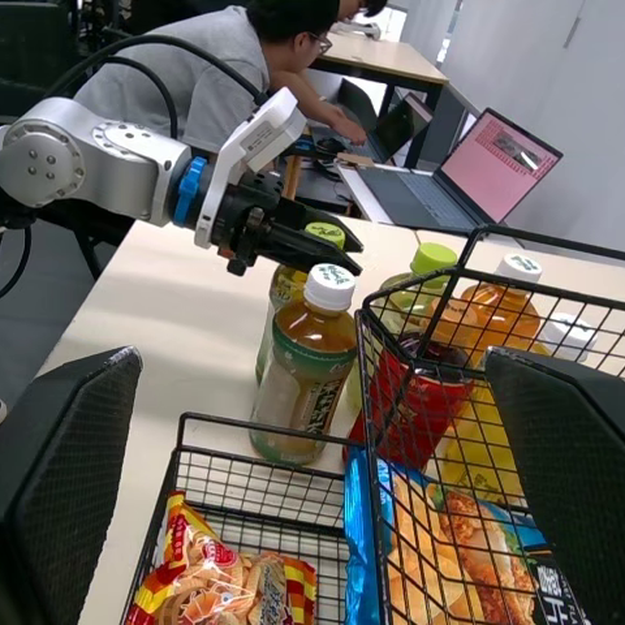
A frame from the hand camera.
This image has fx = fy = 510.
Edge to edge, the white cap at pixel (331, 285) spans 2.7 cm.
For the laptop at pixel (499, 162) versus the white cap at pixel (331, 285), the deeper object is the laptop.
